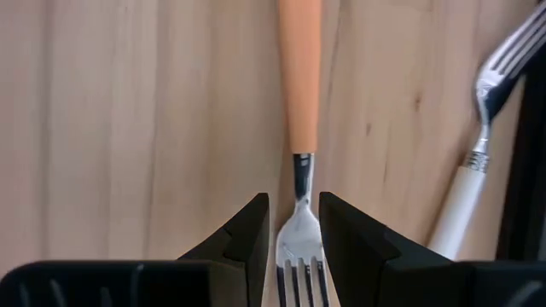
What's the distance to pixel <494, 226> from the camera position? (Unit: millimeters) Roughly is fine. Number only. 156
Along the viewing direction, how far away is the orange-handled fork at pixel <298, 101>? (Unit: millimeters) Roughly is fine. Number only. 118
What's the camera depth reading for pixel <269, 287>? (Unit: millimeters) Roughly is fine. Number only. 132
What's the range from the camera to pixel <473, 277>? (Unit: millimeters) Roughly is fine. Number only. 37
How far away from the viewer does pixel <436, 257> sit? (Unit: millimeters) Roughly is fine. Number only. 61
